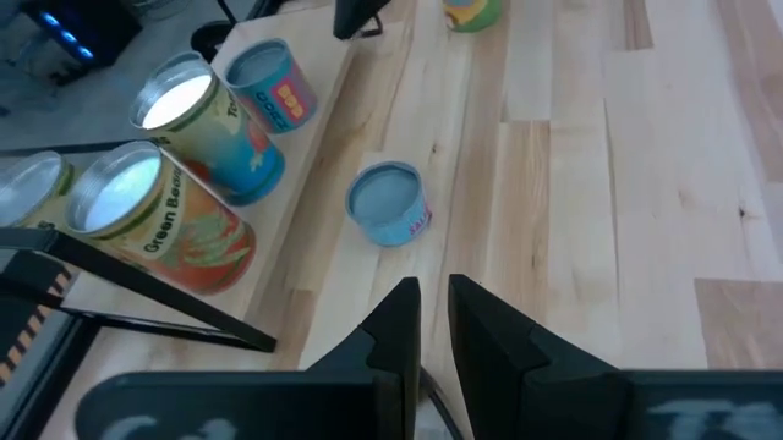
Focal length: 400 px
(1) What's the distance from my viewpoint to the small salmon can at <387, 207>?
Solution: roughly 32.6 centimetres
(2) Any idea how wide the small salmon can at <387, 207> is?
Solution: roughly 6.2 centimetres
